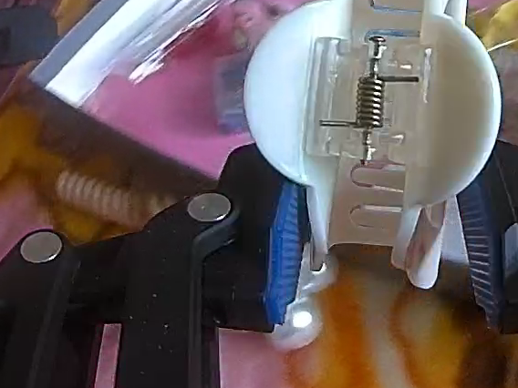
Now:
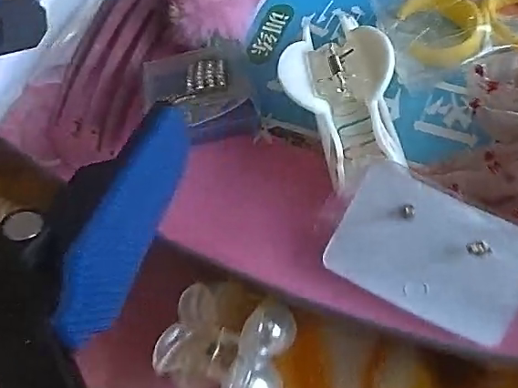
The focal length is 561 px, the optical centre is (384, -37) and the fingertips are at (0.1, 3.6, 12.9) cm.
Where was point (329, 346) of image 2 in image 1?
[363, 286]
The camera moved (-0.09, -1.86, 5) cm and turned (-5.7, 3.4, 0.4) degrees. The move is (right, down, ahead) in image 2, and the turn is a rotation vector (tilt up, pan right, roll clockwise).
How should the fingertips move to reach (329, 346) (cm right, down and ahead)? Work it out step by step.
Match in image 1: (363, 286)
Lens distortion: too large to triangulate
Depth ~ 15.0 cm
Right of the camera ~ -1.8 cm
Down from the camera ~ 12.4 cm
Offset = (right, down, depth) - fingertips = (-1.8, 12.4, 15.0) - (0.1, 3.6, 12.9) = (-1.9, 8.8, 2.1) cm
Between the fingers? no
